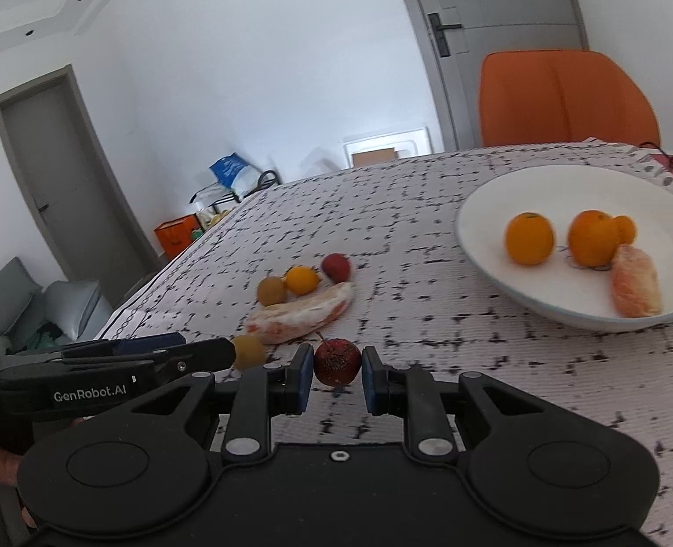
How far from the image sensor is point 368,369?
4.20 inches

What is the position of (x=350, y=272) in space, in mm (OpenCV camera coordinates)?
(11, -1, 265)

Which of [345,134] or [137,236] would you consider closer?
[345,134]

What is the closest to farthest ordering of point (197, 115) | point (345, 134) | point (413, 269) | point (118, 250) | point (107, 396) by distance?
point (107, 396), point (413, 269), point (345, 134), point (197, 115), point (118, 250)

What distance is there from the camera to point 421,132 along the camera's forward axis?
1.521 metres

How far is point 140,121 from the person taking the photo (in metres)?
1.938

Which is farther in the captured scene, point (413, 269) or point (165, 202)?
point (165, 202)

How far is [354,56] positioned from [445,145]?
0.655m

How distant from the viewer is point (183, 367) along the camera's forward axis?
0.145m

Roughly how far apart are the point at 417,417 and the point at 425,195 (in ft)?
1.035

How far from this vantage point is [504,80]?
54.0 cm

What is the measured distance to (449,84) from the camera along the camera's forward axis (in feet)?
4.365

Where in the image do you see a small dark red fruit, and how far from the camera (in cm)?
(336, 362), 12.2 cm

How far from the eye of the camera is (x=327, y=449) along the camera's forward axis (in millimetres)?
57

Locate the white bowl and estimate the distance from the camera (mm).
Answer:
[498,194], 245 mm

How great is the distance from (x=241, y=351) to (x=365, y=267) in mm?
124

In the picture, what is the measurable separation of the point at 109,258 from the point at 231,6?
2033mm

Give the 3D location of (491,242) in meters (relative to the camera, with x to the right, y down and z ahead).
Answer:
(0.110, -0.022, 0.214)

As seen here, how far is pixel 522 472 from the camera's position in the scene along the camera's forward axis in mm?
43
